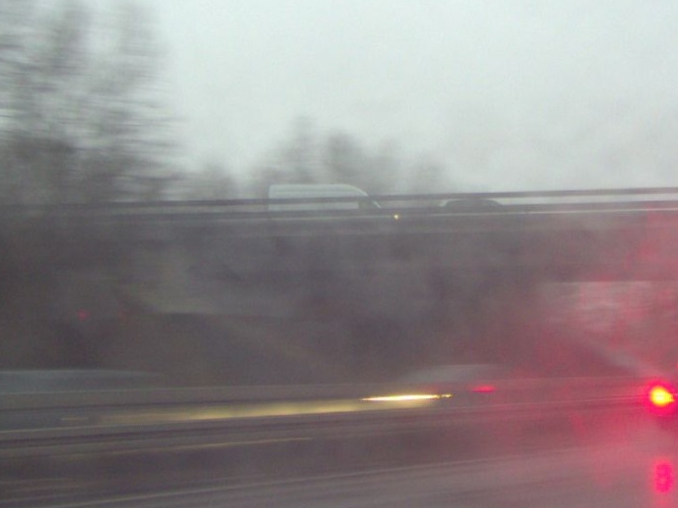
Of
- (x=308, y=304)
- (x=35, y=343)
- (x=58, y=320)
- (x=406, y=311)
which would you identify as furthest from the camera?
(x=406, y=311)

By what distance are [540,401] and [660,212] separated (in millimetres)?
21971

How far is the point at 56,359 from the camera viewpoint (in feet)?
104

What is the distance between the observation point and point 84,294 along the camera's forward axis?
104 feet

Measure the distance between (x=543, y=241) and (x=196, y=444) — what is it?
28.7 m

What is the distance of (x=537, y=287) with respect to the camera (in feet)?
191

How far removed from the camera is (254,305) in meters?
42.8

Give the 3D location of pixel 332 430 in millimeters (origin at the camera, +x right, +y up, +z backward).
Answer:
(-108, -2586, -14380)

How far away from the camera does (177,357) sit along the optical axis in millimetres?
34842

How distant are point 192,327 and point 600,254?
54.9 ft

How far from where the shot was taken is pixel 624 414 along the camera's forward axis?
15.6 metres

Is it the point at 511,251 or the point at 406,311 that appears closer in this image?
the point at 511,251

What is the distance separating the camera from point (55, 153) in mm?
31908

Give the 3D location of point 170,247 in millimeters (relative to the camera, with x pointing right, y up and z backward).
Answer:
(-7048, 262, -40038)

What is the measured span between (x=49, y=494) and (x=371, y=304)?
37949 mm

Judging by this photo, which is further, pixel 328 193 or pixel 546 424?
pixel 328 193

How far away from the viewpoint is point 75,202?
32.2 metres

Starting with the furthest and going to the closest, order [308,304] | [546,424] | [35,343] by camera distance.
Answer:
1. [308,304]
2. [35,343]
3. [546,424]

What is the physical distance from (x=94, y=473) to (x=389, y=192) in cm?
2920

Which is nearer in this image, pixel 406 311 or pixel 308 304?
pixel 308 304

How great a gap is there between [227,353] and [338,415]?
75.9 feet

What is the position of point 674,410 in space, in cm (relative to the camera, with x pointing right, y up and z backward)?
(526, -238, -1510)

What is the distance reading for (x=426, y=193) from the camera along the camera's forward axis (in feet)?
128
